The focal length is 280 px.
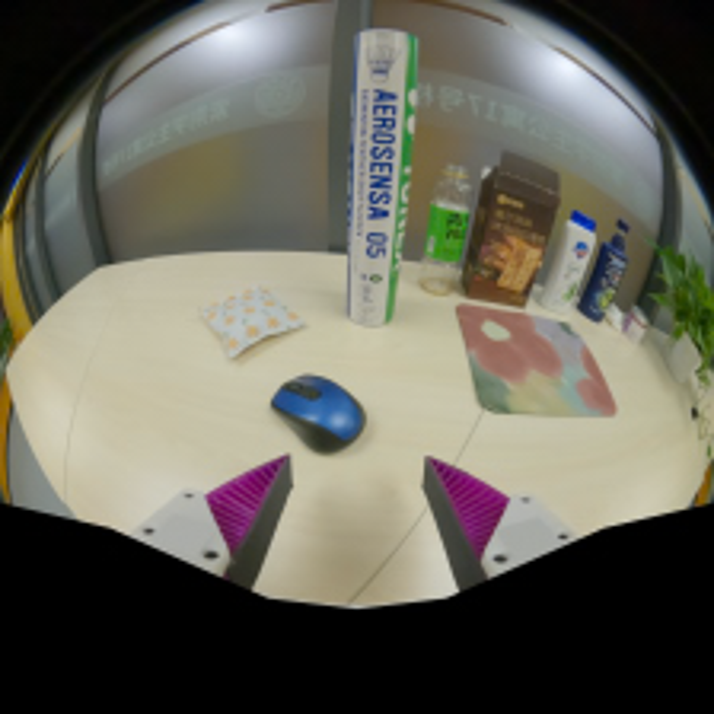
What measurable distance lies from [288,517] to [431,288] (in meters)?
0.379

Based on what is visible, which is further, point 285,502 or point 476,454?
point 476,454

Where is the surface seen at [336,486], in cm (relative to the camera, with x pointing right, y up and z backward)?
(-1.8, -11.0, -21.8)

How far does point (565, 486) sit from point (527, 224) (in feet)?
1.164

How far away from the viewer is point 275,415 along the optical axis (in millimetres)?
266

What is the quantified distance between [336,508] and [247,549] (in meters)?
0.142

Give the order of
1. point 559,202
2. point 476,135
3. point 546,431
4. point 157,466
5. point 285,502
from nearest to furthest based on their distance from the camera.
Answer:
1. point 285,502
2. point 157,466
3. point 546,431
4. point 559,202
5. point 476,135

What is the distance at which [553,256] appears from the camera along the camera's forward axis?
0.529 m

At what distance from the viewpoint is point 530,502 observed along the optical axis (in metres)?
0.088

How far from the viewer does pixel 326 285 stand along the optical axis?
1.460 ft

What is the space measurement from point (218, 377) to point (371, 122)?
0.319 meters

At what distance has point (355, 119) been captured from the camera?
0.199 meters

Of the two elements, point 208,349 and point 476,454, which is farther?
point 208,349

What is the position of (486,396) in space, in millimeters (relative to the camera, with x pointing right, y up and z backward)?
(143, -45, -285)

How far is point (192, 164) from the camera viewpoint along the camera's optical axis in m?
0.480

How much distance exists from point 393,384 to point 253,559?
241 millimetres

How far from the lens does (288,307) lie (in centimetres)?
39.6

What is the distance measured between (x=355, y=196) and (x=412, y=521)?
312 millimetres

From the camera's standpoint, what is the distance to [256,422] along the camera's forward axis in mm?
259

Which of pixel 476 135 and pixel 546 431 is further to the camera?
pixel 476 135

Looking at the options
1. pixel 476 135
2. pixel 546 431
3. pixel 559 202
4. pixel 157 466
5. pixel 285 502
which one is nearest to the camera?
pixel 285 502

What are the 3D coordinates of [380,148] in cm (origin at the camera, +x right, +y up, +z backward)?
(2.2, 19.9, -21.2)

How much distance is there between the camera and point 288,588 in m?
0.149
